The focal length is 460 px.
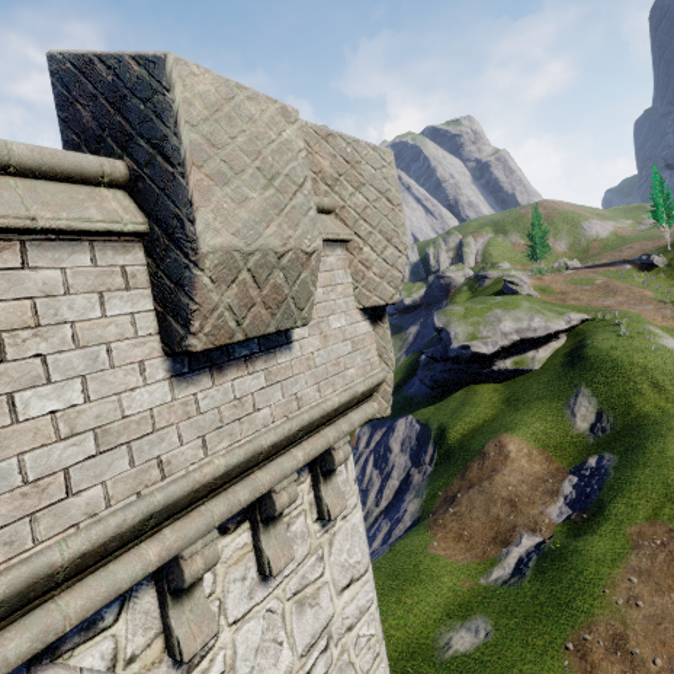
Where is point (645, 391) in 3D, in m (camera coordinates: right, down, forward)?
(20.54, 3.51, 31.63)

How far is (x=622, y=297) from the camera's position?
47.8 metres

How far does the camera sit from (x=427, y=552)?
28.0m

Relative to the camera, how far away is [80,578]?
2.61 meters

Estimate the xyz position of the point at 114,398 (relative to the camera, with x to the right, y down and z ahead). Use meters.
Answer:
(-1.30, 0.35, 2.71)

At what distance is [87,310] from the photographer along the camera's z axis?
2611 millimetres

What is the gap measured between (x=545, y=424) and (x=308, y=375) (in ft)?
112

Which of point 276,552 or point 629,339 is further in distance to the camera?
point 629,339

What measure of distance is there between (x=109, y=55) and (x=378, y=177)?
10.3ft

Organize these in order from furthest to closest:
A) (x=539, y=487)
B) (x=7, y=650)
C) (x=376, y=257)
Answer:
(x=539, y=487)
(x=376, y=257)
(x=7, y=650)

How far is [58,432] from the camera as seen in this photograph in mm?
2434

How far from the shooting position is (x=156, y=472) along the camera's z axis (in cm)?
291

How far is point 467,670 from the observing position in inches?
789

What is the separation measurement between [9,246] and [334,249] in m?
3.24

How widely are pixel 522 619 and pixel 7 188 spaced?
25.1m

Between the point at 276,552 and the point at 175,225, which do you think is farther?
the point at 276,552

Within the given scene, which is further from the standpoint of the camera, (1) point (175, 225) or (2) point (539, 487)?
(2) point (539, 487)

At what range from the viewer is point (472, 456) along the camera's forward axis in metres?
35.1

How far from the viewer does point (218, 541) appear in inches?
155

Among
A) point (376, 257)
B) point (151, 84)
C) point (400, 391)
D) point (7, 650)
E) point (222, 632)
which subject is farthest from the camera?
point (400, 391)

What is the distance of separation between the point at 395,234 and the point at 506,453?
103 feet

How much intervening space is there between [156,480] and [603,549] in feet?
83.4

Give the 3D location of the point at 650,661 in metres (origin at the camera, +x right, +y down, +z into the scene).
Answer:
(11.22, 11.57, 17.66)
